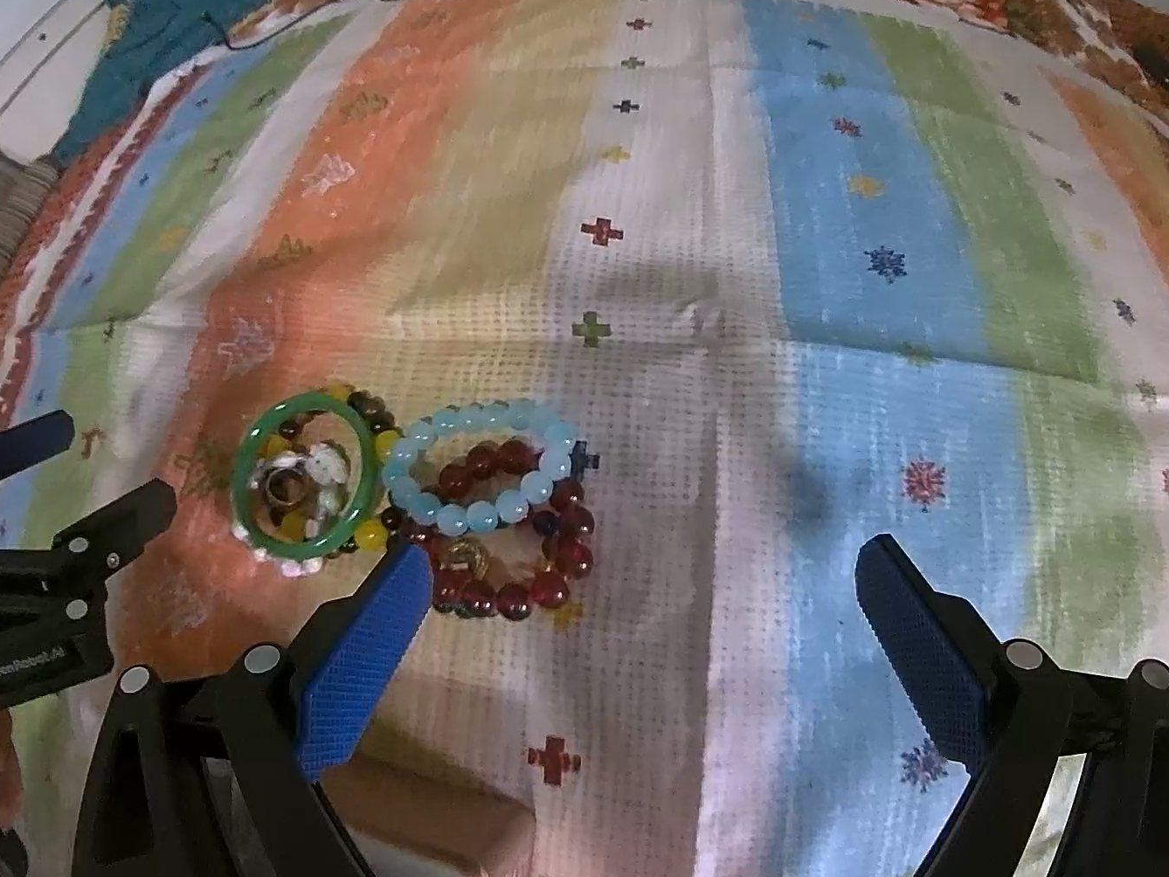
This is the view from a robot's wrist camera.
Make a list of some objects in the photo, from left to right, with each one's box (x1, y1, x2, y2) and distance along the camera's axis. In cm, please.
green jade bangle: [231, 391, 379, 563]; 19.2 cm
brown ring: [263, 468, 312, 512]; 19.5 cm
light blue bead bracelet: [382, 398, 578, 538]; 19.8 cm
dark red bead bracelet: [398, 438, 596, 622]; 19.0 cm

